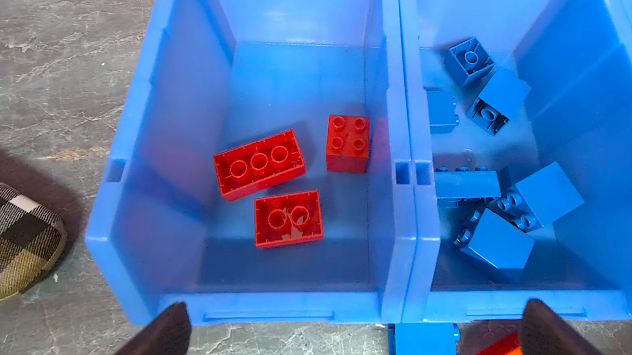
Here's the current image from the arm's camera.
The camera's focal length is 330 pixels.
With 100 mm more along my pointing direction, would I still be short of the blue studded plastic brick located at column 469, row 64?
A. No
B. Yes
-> B
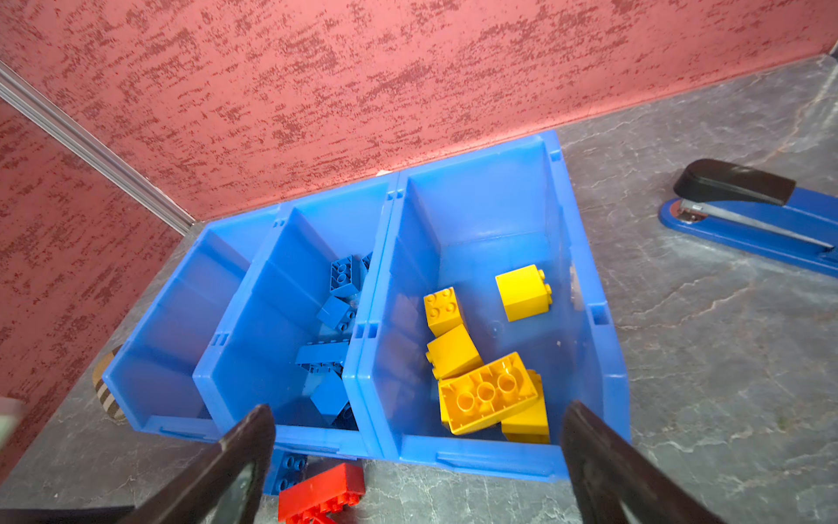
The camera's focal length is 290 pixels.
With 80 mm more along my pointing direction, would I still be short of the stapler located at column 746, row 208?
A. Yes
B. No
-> A
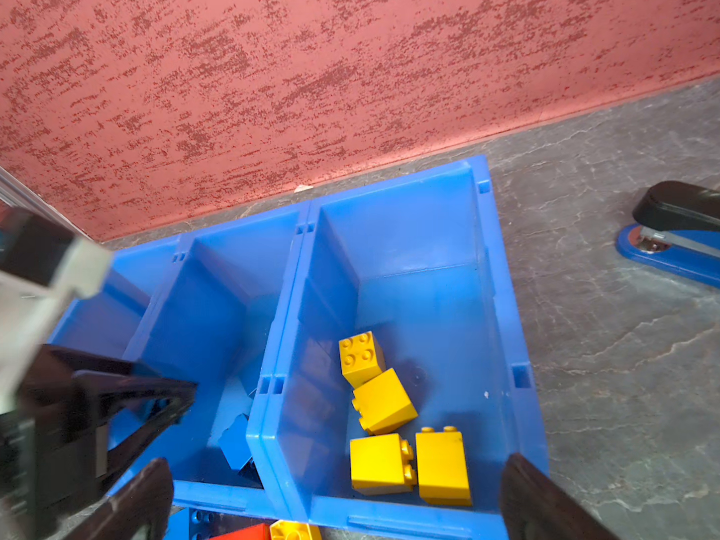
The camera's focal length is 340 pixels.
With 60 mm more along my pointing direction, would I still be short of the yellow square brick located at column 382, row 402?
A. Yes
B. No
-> A
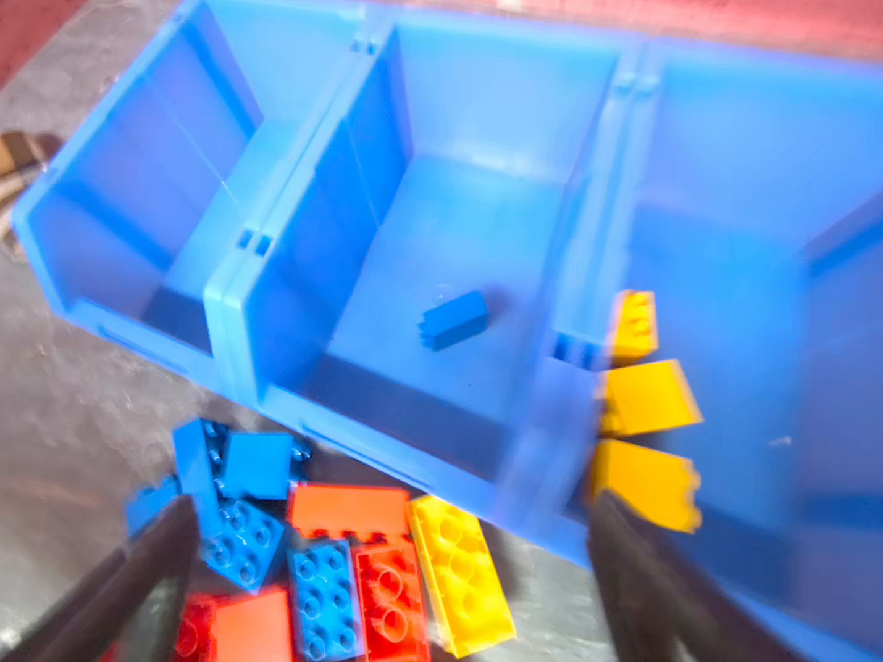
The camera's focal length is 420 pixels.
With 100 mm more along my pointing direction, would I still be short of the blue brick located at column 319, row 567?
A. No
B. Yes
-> A
